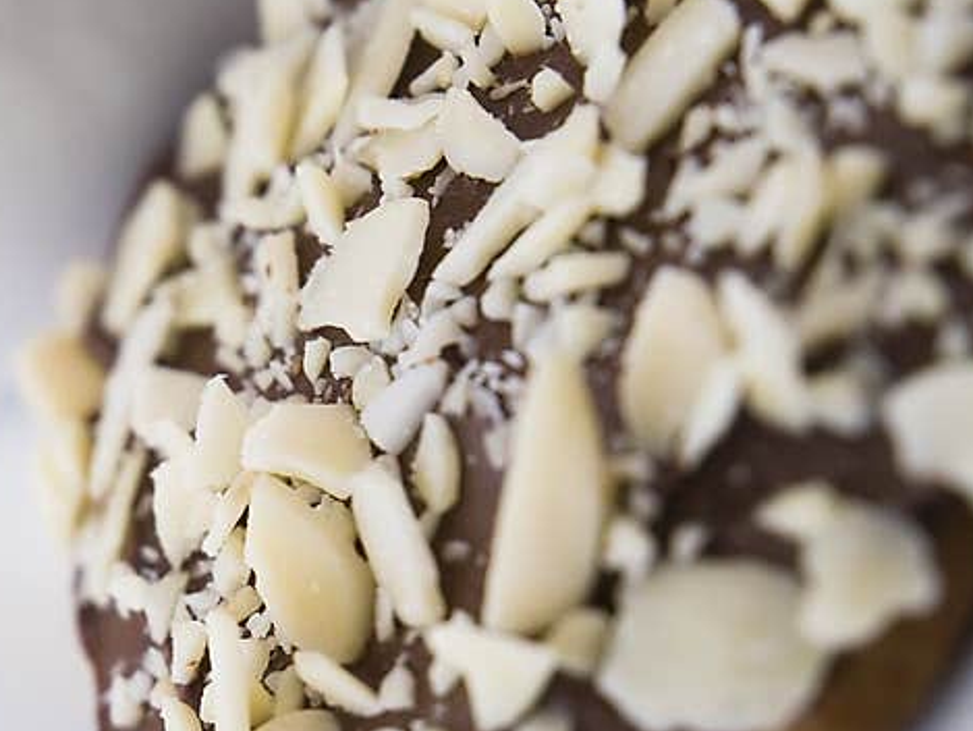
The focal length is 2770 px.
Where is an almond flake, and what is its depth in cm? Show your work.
Location: (548, 503)
Opposite edges: (530, 632), (567, 358)
Span in the image = √((567 - 530)² + (632 - 358)²) = 276 px
Actual span ≈ 1.5 cm
Distance = focal length · actual span / span in the image = 2770 · 1.5 / 276 = 15.1 cm
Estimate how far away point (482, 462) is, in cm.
15.3
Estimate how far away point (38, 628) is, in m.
0.210
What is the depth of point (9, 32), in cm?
18.6
